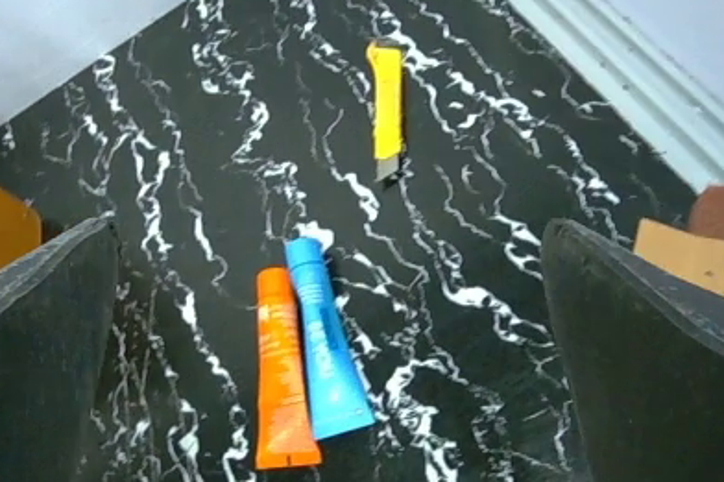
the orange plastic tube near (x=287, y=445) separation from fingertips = 41.2 centimetres
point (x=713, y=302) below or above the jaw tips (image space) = below
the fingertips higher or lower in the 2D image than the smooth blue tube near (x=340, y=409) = higher
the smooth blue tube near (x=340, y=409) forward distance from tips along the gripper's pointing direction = 11.1 centimetres
